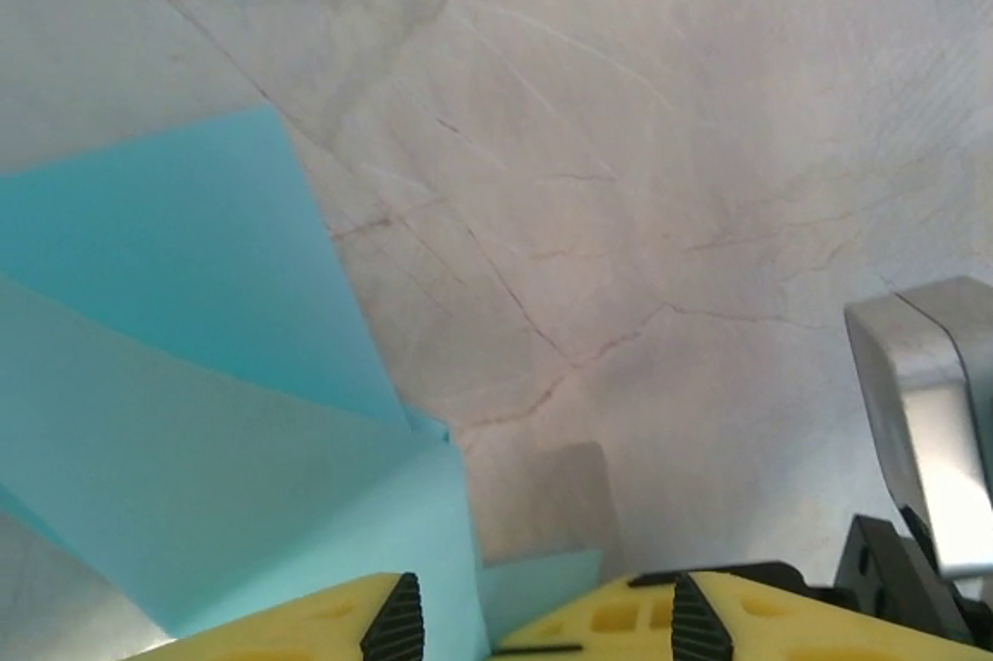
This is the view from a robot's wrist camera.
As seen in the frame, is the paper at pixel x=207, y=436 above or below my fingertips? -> above
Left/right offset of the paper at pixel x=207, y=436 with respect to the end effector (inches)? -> 2 inches left
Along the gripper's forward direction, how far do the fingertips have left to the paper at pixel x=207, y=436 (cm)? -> 2 centimetres
